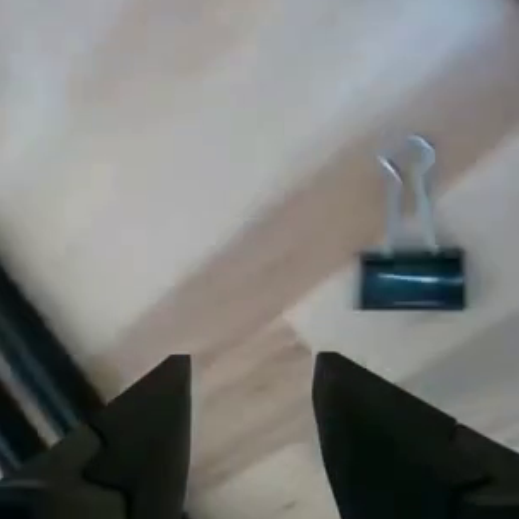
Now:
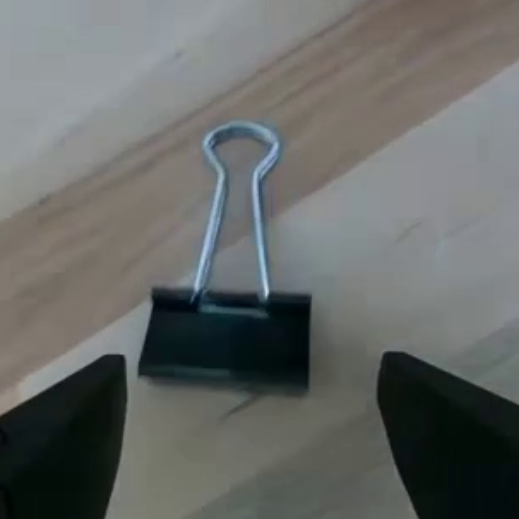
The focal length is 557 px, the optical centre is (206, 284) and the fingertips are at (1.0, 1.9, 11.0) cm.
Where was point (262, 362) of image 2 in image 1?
[434, 293]
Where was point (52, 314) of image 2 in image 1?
[296, 270]
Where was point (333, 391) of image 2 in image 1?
[481, 307]
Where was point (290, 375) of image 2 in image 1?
[451, 300]
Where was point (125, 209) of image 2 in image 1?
[336, 204]
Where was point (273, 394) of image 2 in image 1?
[441, 312]
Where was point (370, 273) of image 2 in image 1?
[505, 229]
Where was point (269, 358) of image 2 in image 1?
[438, 291]
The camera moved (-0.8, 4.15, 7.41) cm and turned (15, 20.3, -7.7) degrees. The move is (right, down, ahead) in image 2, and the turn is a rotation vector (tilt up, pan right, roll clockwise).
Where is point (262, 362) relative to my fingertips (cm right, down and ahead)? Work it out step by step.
Match in image 1: (434, 293)
Lens distortion: small
Without the rotation = (434, 293) rotated by (-15, -20.3, 7.7) degrees = (217, 455)
Shift in y = 455 − 362 = 93 px
Pixels from centre = 455 − 284 = 171 px
Depth = (focal length × move down − pixels from centre × move ahead) ÷ shift = (557 × 4.15 − 171 × 7.41) ÷ 93 = (2311.55 − 1267.11) ÷ 93 = 1044.44 ÷ 93 = 11.2 cm
Right of the camera = (x − centre x) × depth ÷ focal length = (262 − 206) × 11.2 ÷ 557 = 1.1 cm
Down from the camera = (y − centre y) × depth ÷ focal length = (362 − 284) × 11.2 ÷ 557 = 1.6 cm
Offset = (right, down, depth) − fingertips = (1.1, 1.6, 11.2) − (1.0, 1.9, 11.0) = (0.1, -0.3, 0.2) cm
Between the fingers? yes
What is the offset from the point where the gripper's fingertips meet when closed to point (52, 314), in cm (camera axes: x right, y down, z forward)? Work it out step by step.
Match in image 1: (296, 270)
Lens distortion: small
Without the rotation = (296, 270) rotated by (-15, -20.3, 7.7) degrees = (86, 419)
Shift in y = 419 − 314 = 105 px
Pixels from centre = 419 − 284 = 135 px
Depth = (focal length × move down − pixels from centre × move ahead) ÷ shift = (557 × 4.15 − 135 × 7.41) ÷ 105 = (2311.55 − 1000.35) ÷ 105 = 1311.2 ÷ 105 = 12.5 cm
Right of the camera = (x − centre x) × depth ÷ focal length = (52 − 206) × 12.5 ÷ 557 = -3.5 cm
Down from the camera = (y − centre y) × depth ÷ focal length = (314 − 284) × 12.5 ÷ 557 = 0.7 cm
Offset = (right, down, depth) − fingertips = (-3.5, 0.7, 12.5) − (1.0, 1.9, 11.0) = (-4.5, -1.2, 1.5) cm
Between the fingers? no
